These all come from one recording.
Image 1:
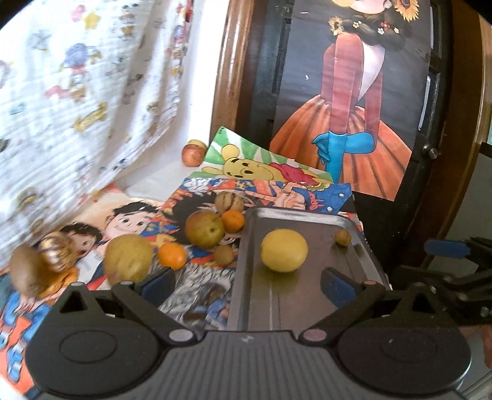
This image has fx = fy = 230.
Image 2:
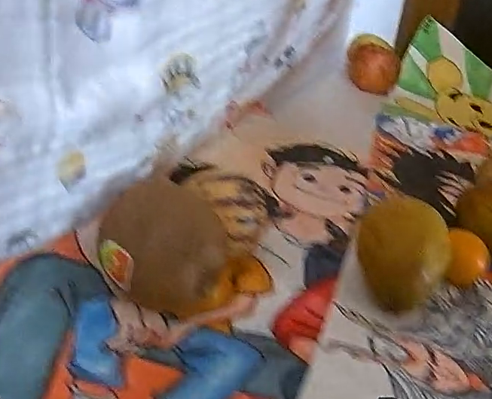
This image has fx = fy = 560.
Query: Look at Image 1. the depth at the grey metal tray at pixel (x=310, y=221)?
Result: 0.409 m
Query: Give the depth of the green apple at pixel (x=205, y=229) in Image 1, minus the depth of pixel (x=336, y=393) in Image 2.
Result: 0.051 m
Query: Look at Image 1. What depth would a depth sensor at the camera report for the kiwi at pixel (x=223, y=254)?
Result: 0.279 m
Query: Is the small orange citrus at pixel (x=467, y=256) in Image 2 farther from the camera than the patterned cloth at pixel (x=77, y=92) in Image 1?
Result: yep
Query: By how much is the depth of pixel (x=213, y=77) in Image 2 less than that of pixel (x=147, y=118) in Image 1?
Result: 0.072 m
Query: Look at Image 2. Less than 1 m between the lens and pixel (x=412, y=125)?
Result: yep
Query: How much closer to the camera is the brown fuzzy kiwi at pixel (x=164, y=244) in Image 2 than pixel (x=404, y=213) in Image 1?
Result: 0.647 m
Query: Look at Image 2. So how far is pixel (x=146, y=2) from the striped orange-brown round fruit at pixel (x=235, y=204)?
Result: 0.106 m
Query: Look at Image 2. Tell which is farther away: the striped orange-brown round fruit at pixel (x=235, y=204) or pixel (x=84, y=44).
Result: the striped orange-brown round fruit at pixel (x=235, y=204)
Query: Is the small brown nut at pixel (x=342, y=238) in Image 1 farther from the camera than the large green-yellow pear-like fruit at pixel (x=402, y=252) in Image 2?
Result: yep
